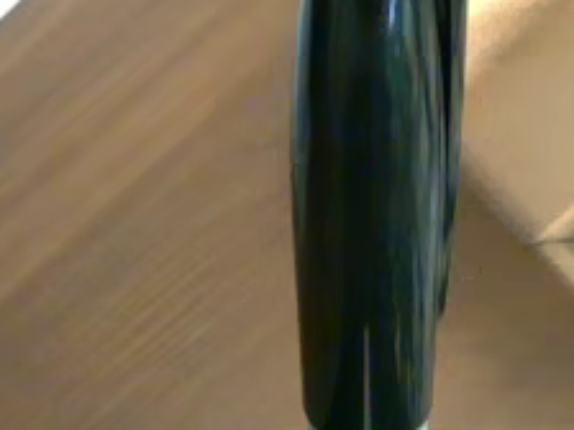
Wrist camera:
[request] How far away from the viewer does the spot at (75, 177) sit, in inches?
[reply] 20.9in.
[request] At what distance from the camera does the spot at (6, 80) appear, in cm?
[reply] 55.4cm.
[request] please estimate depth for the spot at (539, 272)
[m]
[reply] 0.438m.
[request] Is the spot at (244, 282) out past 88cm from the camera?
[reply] No.
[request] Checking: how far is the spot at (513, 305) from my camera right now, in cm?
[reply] 44.1cm.
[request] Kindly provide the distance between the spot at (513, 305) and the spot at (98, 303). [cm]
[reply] 24.7cm.
